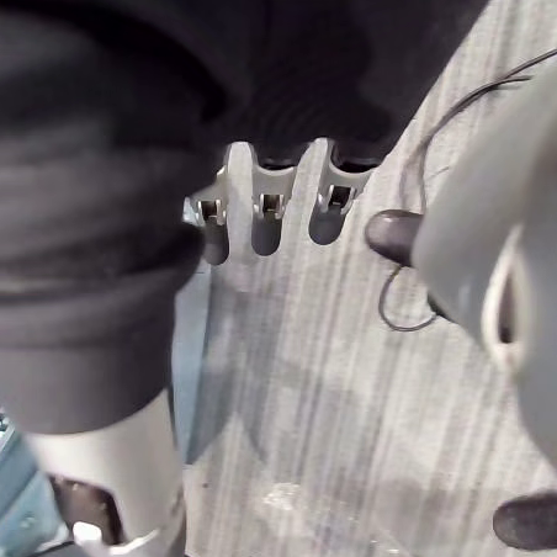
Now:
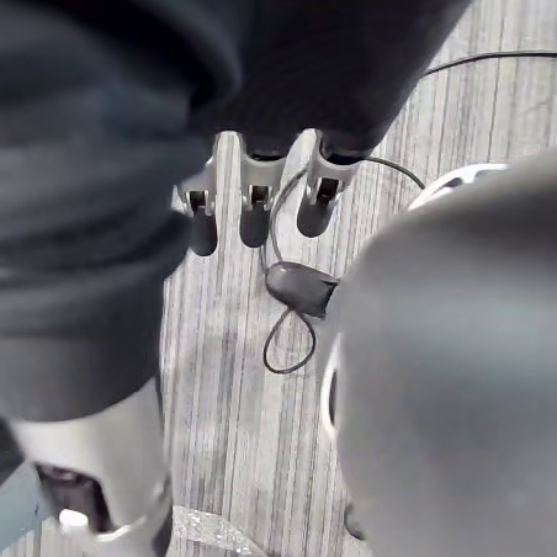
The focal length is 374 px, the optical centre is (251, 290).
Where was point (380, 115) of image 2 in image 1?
on the gripper
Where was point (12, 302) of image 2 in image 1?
moved
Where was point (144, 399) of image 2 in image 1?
on the gripper
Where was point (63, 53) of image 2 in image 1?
on the gripper
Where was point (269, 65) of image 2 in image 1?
on the gripper
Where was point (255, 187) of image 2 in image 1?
moved
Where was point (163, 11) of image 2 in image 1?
on the gripper
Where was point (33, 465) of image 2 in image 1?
on the gripper
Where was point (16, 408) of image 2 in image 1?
on the gripper
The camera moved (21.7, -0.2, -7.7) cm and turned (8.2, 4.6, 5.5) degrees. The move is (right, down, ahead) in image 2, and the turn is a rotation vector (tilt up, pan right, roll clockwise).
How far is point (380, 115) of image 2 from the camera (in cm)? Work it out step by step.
Match in image 1: it moves with the camera, so can't triangulate
Depth by eye ≈ 7.9 cm
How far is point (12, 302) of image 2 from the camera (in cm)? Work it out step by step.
Match in image 1: it moved, so can't triangulate
Depth by eye ≈ 4.5 cm
